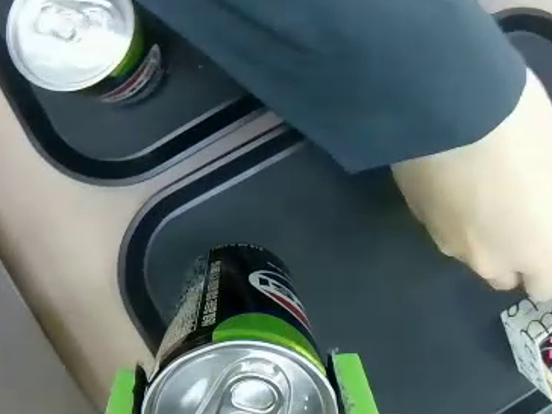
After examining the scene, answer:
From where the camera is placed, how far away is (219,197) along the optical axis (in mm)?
332

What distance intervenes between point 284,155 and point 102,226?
12.1 cm

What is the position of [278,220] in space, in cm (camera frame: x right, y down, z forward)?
(0.2, 0.8, 33.7)

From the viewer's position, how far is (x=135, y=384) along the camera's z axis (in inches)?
5.43

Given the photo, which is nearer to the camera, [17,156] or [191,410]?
[191,410]

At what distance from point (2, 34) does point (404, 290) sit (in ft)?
1.001

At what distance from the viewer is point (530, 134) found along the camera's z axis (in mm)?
196

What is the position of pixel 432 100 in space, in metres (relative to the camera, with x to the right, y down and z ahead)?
(0.054, -0.036, 0.181)

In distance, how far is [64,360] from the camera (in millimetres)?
339

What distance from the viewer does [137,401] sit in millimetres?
130

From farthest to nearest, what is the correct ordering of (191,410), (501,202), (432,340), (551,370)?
(432,340) → (551,370) → (501,202) → (191,410)

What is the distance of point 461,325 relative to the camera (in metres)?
0.357

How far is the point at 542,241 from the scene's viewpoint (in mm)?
229

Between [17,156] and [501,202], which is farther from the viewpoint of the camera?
[17,156]

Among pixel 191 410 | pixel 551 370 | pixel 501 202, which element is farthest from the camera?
pixel 551 370

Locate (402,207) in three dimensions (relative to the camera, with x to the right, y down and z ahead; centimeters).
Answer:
(8.0, 0.0, 34.2)

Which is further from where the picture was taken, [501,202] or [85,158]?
[85,158]

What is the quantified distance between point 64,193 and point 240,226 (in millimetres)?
112

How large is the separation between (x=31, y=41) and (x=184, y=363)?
0.145 meters

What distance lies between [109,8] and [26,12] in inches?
1.37

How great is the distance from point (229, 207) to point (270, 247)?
36 mm

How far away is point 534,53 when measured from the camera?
0.332m

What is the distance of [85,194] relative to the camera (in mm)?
327
